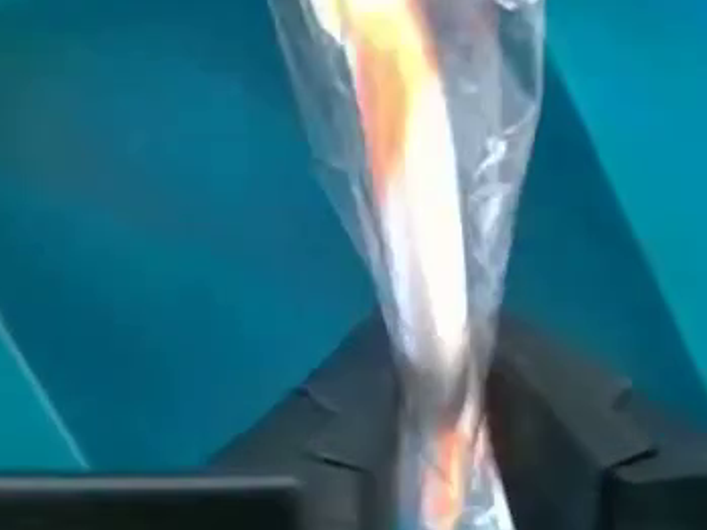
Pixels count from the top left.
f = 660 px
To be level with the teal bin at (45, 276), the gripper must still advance 3.9 cm.
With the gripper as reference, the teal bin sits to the left.
